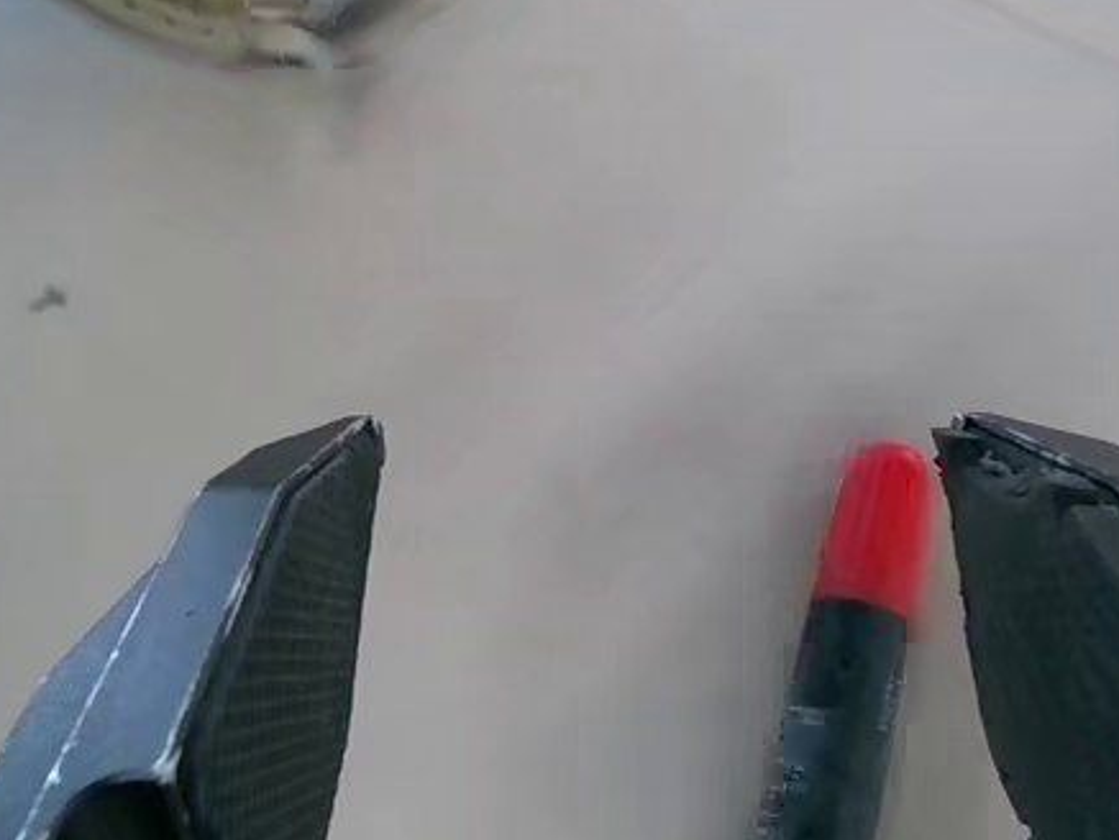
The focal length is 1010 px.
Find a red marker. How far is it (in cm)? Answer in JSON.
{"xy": [848, 615], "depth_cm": 15.8}
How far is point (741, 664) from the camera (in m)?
0.165
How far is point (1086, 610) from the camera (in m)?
0.071
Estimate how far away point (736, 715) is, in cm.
16.1
